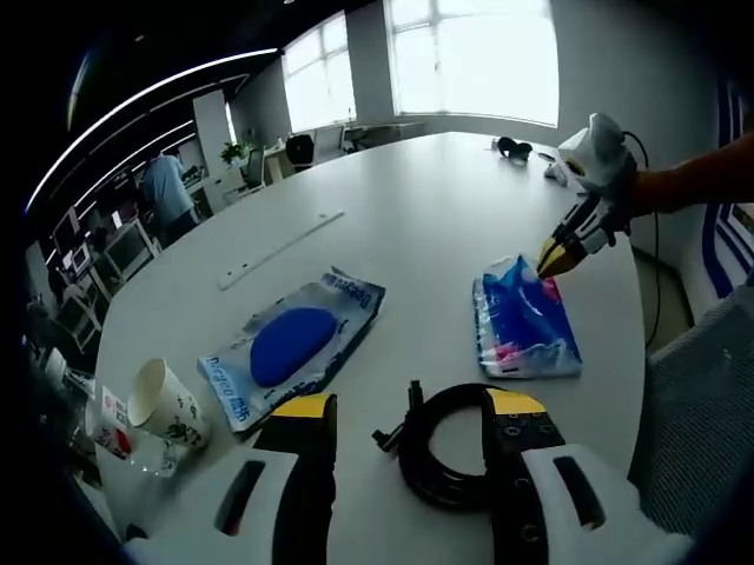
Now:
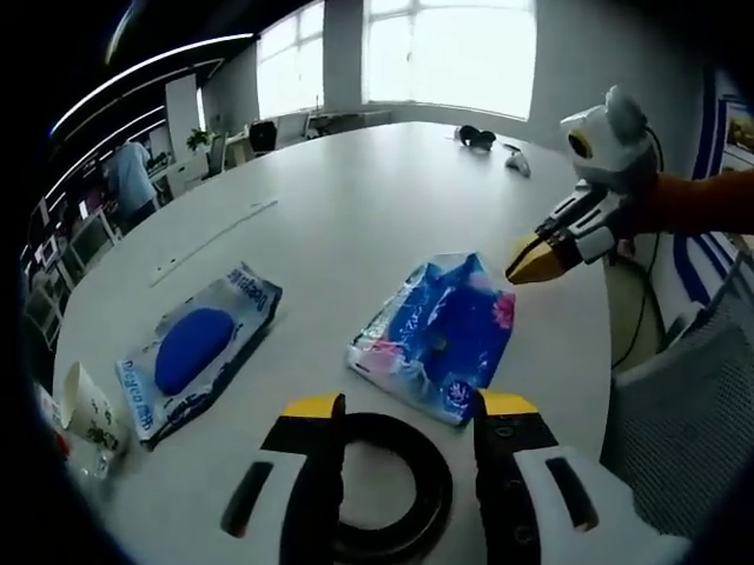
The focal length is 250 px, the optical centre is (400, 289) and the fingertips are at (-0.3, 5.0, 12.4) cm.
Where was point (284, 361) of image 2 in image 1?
[394, 350]
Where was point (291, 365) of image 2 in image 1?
[401, 352]
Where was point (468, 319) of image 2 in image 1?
[538, 308]
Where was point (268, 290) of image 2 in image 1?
[370, 290]
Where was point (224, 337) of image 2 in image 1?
[328, 331]
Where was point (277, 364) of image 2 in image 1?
[387, 352]
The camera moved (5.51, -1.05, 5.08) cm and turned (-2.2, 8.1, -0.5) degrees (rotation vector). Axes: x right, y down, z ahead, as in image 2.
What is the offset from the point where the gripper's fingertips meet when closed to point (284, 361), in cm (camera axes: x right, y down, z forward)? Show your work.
In image 1: (394, 350)
Lens distortion: too large to triangulate
Estimated depth ~ 18.5 cm
Right of the camera ~ -9.6 cm
Down from the camera ~ 6.0 cm
Offset = (right, down, depth) - fingertips = (-9.6, 6.0, 18.5) - (-0.3, 5.0, 12.4) = (-9.3, 1.0, 6.1) cm
Would closing now pinch that exact spot? no
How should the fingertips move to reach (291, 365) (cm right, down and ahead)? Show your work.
In image 1: (401, 352)
Lens distortion: too large to triangulate
Estimated depth ~ 18.2 cm
Right of the camera ~ -8.8 cm
Down from the camera ~ 6.1 cm
Offset = (right, down, depth) - fingertips = (-8.8, 6.1, 18.2) - (-0.3, 5.0, 12.4) = (-8.5, 1.1, 5.8) cm
Would closing now pinch that exact spot? no
